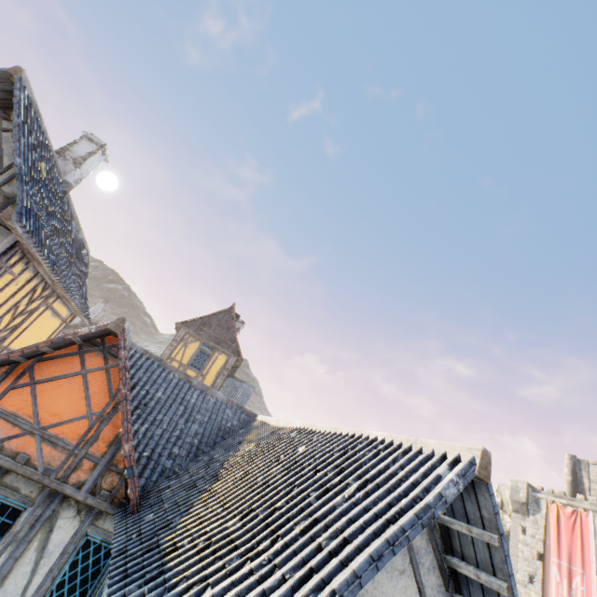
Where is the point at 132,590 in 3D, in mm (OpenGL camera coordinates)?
(-1749, -3078, -3152)

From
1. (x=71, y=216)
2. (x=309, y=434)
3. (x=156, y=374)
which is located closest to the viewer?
(x=309, y=434)

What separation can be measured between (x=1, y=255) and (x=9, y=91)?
13.1 feet

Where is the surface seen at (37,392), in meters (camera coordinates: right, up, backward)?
(-5.03, -1.81, -5.76)

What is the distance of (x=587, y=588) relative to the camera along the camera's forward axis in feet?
73.8

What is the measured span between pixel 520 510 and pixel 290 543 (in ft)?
123

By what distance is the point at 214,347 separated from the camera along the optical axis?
19516 mm

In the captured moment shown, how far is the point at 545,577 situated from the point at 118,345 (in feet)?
123

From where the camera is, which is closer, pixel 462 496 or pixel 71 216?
pixel 462 496

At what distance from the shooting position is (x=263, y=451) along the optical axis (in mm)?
6258

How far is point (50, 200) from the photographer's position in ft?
30.0

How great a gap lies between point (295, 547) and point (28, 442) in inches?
219

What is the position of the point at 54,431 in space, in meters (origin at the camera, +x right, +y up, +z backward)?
(-4.66, -2.54, -5.70)

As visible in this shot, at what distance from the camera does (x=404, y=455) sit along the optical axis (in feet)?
13.1

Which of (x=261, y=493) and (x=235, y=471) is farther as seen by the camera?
(x=235, y=471)

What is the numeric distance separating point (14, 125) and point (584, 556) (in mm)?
41259

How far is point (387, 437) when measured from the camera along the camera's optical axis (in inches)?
180

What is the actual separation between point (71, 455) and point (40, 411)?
1.02 metres

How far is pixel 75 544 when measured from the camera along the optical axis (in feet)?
18.7

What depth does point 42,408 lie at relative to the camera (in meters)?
5.72

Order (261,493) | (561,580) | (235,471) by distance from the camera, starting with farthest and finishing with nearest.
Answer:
(561,580) > (235,471) > (261,493)

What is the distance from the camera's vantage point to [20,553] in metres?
5.37

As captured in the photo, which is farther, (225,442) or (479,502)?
(225,442)
